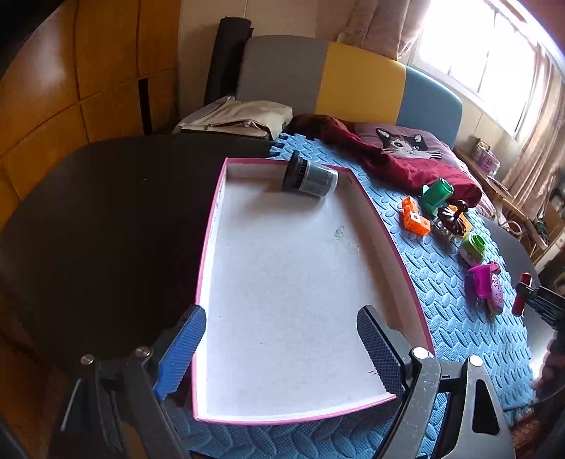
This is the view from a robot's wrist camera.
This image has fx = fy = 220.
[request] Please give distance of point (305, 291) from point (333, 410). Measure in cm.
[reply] Approx. 11.0 cm
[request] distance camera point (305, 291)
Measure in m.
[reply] Approx. 0.197 m
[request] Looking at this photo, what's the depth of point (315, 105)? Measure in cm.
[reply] Approx. 81.2 cm
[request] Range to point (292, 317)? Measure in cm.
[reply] Approx. 17.8 cm
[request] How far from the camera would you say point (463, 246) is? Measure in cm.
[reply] Approx. 25.9 cm
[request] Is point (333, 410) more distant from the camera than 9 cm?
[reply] Yes
